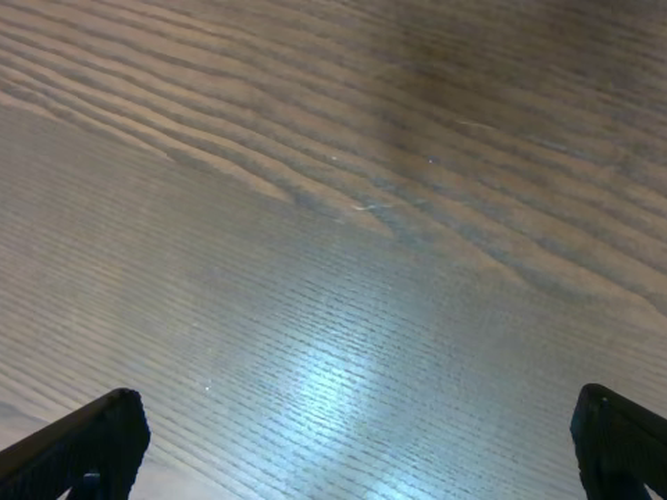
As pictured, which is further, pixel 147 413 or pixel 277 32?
pixel 147 413

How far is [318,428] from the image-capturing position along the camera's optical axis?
26.0cm

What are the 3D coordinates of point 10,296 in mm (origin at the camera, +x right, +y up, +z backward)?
(-209, -30, -297)

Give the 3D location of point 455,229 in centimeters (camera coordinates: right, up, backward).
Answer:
(6.4, 1.1, -23.5)

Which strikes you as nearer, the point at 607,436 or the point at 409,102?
the point at 607,436

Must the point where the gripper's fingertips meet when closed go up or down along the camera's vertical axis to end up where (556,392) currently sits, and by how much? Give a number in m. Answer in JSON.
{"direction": "down", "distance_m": 0.041}

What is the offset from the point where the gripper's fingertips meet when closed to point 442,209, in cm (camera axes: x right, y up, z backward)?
(5.5, 5.6, -14.1)

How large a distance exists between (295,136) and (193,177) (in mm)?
65

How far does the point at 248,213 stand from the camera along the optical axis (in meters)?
0.258

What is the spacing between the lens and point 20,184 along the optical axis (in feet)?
0.946

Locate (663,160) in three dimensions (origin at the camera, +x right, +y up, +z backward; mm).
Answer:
(161, 44, -212)

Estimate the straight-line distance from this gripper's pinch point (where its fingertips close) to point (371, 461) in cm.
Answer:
18.3

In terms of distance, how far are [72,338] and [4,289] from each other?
0.057 meters

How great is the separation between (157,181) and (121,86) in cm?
6.0

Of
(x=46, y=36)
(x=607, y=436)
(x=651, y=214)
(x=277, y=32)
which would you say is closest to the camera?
(x=607, y=436)

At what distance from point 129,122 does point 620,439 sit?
10.97 inches

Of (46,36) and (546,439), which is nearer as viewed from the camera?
(546,439)

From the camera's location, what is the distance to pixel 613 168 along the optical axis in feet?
0.713

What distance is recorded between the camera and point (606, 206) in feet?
0.719

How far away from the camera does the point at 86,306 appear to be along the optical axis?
286 millimetres

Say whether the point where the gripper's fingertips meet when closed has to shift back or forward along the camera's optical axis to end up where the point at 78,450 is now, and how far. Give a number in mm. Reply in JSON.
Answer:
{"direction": "back", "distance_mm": 20}

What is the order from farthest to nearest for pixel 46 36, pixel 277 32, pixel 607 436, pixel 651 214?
pixel 46 36
pixel 277 32
pixel 651 214
pixel 607 436

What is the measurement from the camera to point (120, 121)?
27.0 cm

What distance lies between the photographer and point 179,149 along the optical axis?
264mm

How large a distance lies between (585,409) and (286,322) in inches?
7.37

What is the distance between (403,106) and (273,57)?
77 millimetres

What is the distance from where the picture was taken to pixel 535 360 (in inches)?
9.15
